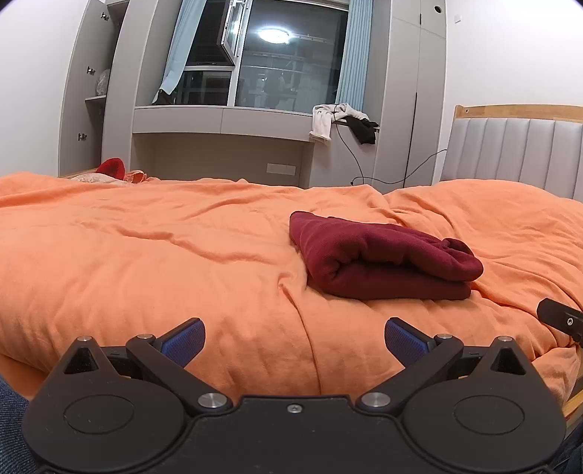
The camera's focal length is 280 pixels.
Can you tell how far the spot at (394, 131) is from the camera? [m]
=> 1.91 meters
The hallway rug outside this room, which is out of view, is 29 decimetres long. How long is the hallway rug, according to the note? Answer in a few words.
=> 29 decimetres
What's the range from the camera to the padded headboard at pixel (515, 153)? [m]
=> 0.96 meters
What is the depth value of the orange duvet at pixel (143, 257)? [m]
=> 0.26 meters
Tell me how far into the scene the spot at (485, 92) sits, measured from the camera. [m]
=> 1.34 meters
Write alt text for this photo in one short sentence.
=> A gripper faces a bed with orange bedding and a folded maroon cloth on top, with a window behind.
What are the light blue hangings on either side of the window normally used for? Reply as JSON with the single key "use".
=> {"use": "covering a window to block light and give privacy"}
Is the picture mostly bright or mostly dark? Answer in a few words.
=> Mostly bright
